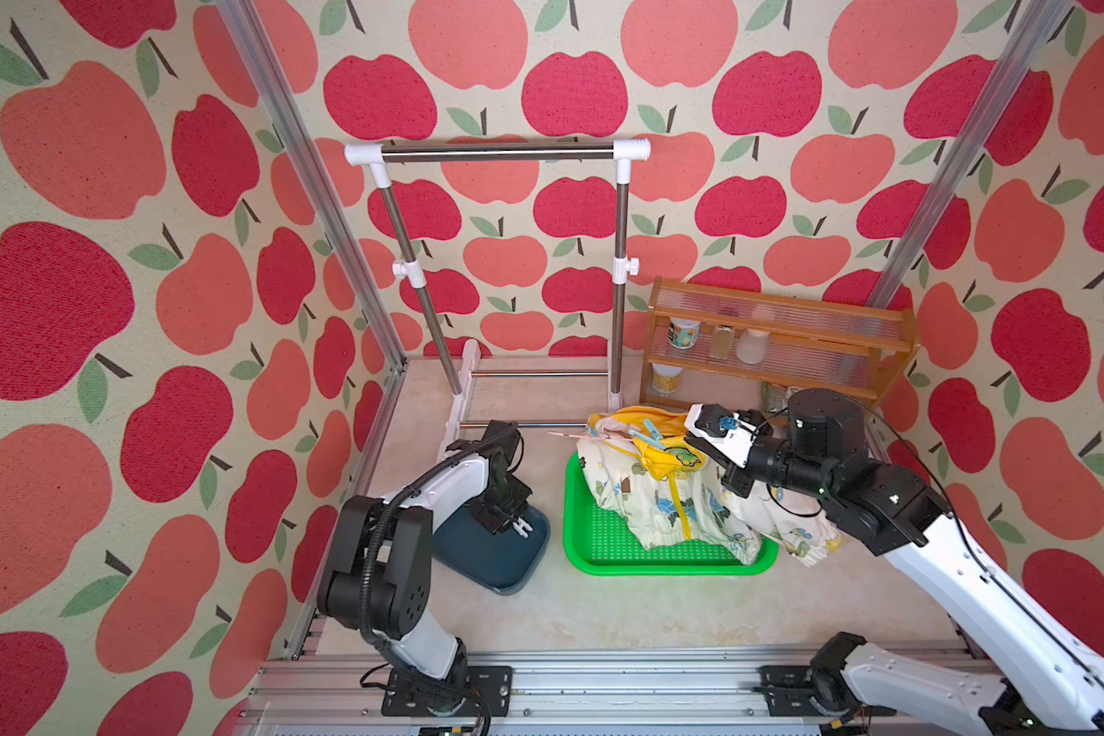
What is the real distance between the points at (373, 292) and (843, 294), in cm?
111.0
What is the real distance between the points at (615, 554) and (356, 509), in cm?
53.2
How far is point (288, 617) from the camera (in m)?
0.839
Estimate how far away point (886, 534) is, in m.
0.453
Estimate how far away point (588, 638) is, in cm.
81.0
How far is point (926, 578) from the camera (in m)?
0.446
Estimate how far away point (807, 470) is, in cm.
52.3
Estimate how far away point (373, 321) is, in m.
1.144
